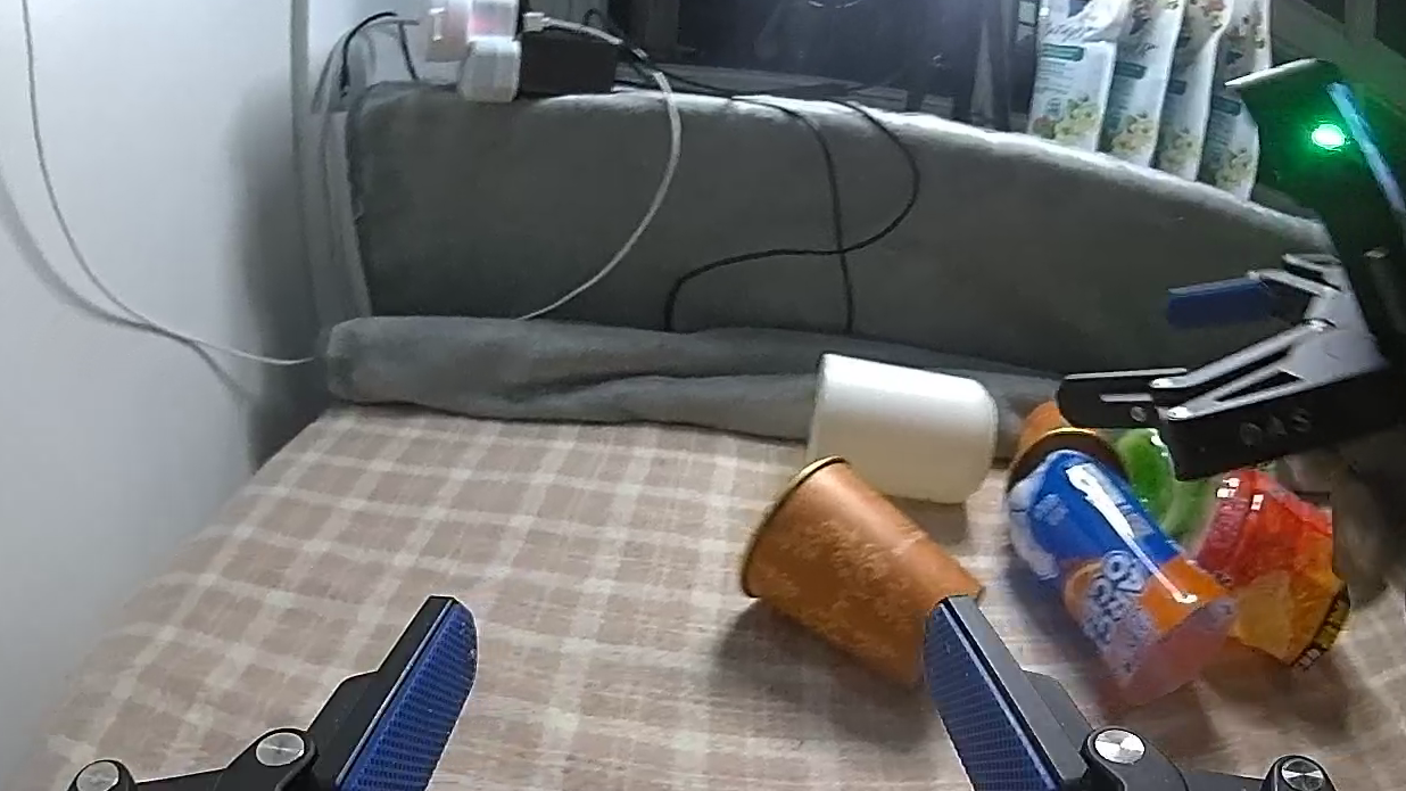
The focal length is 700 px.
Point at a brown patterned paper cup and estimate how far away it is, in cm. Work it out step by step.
Location: (836, 558)
Edges: (817, 633), (902, 513)
Span in the image = √((902 - 817)² + (633 - 513)²) = 147 px
Physical span ≈ 5.8 cm
Depth = focal length · physical span / span in the image = 700 · 5.8 / 147 = 27.6 cm
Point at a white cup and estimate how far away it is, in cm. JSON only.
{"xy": [918, 435], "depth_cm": 35.4}
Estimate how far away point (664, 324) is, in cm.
46.8
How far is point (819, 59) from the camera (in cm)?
109.9
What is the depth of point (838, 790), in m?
0.222
